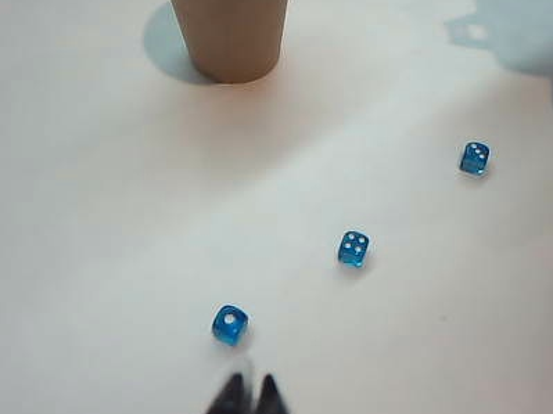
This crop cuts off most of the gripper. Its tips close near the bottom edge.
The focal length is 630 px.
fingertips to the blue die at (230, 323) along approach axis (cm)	12.4
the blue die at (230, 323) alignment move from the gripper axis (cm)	2.5 to the left, 10.6 down
